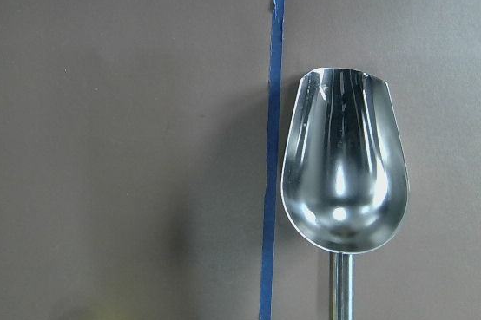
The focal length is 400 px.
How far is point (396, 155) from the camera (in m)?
0.318
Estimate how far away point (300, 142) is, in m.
0.329
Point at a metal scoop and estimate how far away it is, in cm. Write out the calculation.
Pixel: (344, 167)
Edges: (281, 195), (407, 195)
Span in pixels = 407 - 281 = 126 px
Real span ~ 9.7 cm
Distance = focal length * real span / span in pixels = 400 * 9.7 / 126 = 30.8 cm
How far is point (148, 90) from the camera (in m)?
0.355
